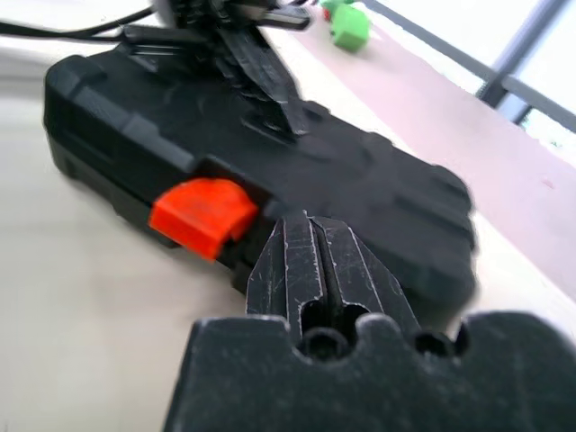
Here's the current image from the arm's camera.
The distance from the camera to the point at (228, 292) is 17 cm.
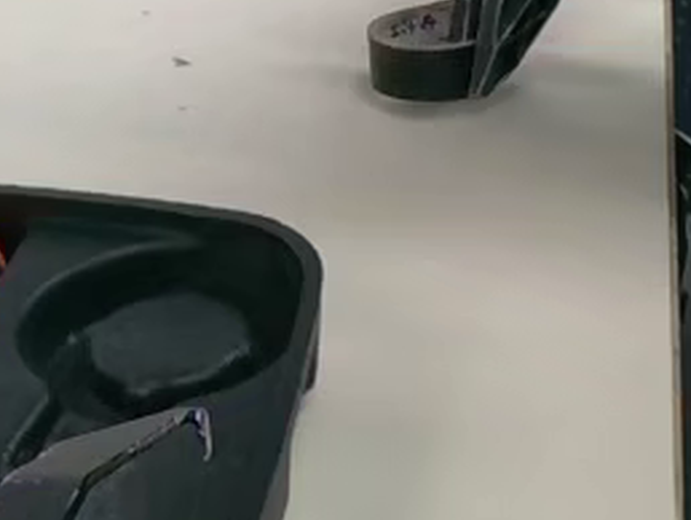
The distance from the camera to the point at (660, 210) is 28 cm.
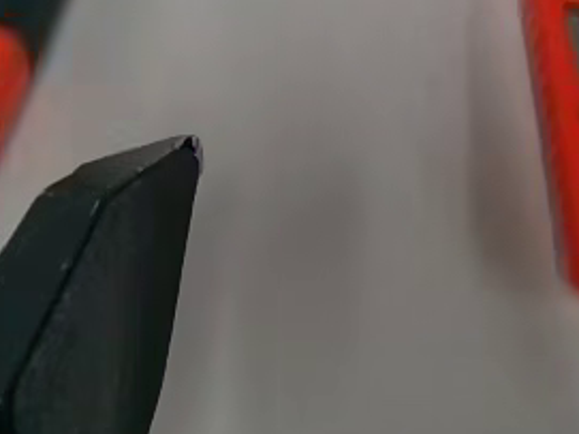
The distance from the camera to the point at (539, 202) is 13 cm.
